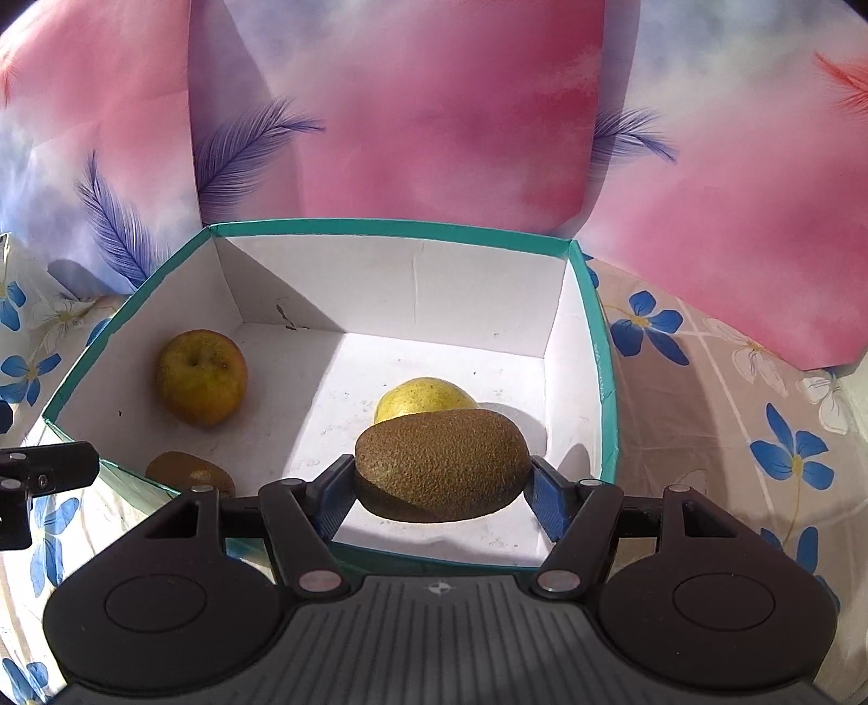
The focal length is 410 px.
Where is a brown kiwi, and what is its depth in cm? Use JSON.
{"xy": [456, 463], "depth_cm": 11.5}
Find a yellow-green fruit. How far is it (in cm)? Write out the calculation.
Location: (420, 395)
Endpoints: (378, 403), (462, 390)
Size in the image = √((462 − 378)² + (403 − 390)²) = 85 px
Real size ≈ 4.9 cm
Depth = focal length × real size ÷ size in the image = 410 × 4.9 ÷ 85 = 23.6 cm
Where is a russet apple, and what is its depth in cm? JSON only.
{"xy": [200, 365], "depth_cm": 23.8}
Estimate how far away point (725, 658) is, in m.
0.03
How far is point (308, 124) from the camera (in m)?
0.33
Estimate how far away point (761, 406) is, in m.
0.27
